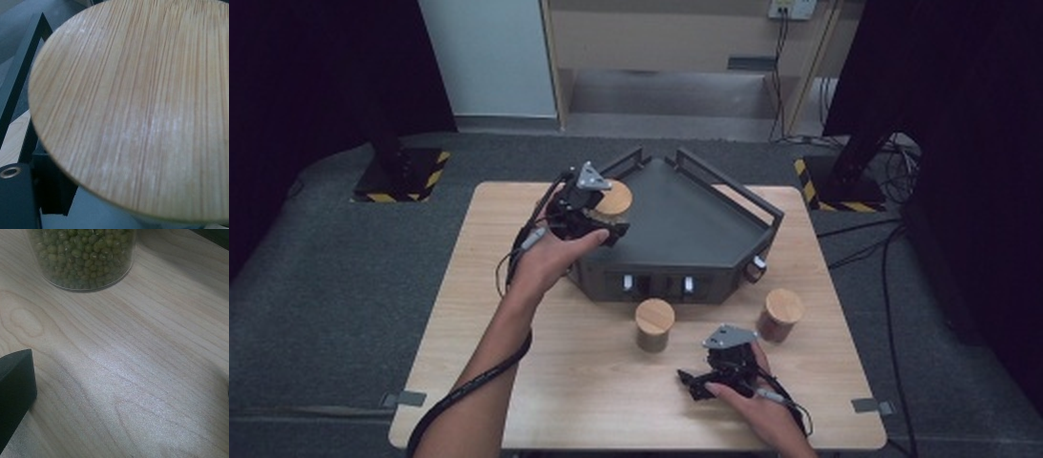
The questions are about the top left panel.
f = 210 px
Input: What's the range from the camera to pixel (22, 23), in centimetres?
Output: ~190.0 cm
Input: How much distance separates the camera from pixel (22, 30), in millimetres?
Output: ~1829 mm
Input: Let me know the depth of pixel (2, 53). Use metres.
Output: ~1.688 m
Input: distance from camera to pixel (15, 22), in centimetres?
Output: ~192.6 cm
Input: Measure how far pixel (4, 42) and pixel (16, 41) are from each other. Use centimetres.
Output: ~11.1 cm
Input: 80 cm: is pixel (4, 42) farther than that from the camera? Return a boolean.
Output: true
